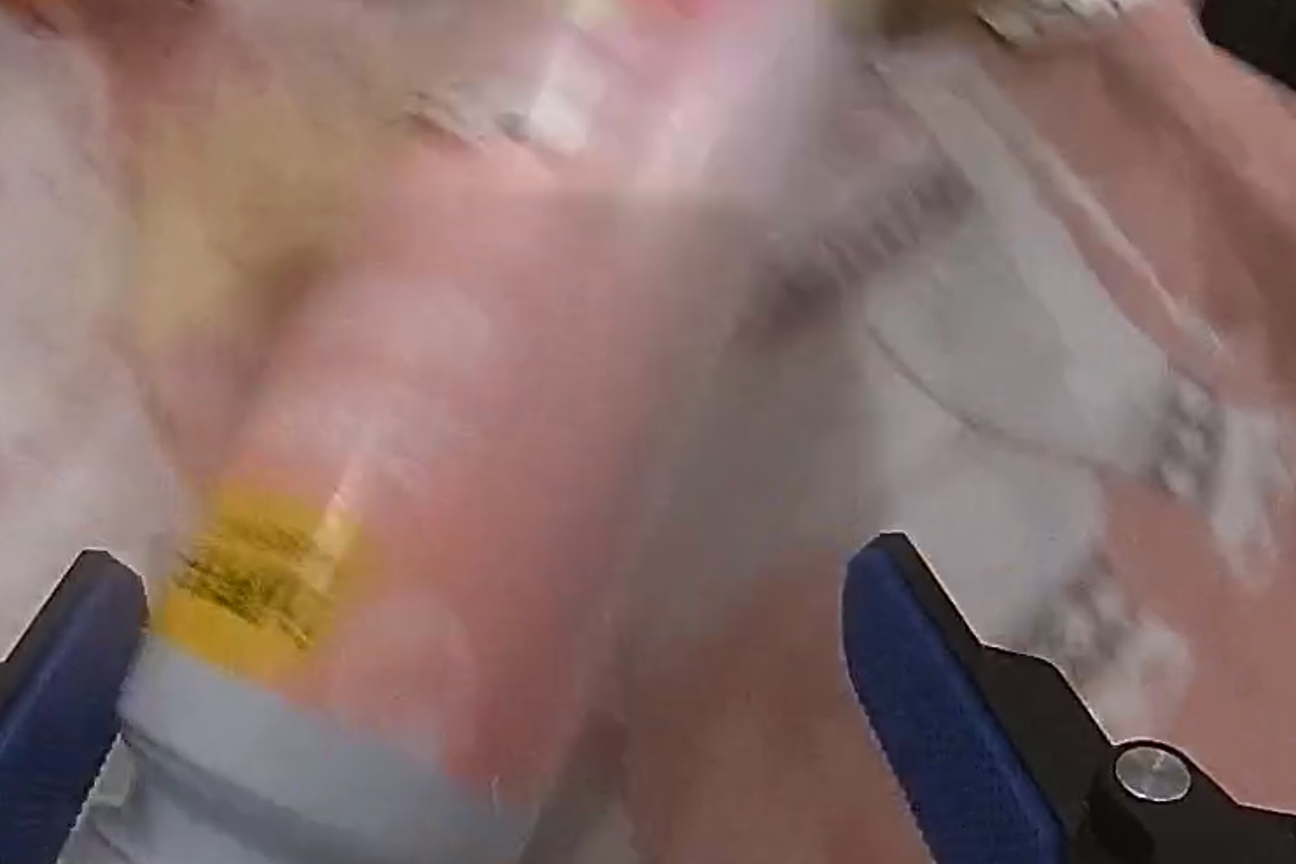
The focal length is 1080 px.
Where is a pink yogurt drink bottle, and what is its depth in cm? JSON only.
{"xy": [361, 691], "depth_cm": 8.9}
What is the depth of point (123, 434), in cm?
13.4
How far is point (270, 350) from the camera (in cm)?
14.4
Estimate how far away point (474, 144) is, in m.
0.114
